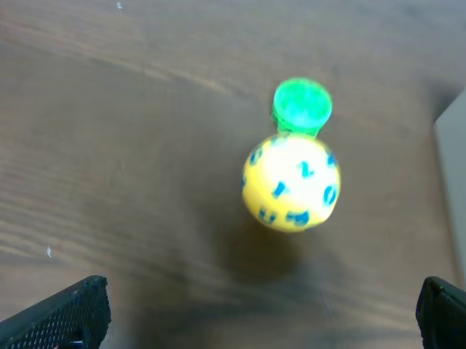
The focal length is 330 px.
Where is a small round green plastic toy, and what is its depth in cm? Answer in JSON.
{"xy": [301, 108], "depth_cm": 27.8}
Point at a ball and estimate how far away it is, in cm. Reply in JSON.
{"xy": [290, 184], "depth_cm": 19.1}
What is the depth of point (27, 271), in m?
0.195
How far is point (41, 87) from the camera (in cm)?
27.1
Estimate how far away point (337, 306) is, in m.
0.216
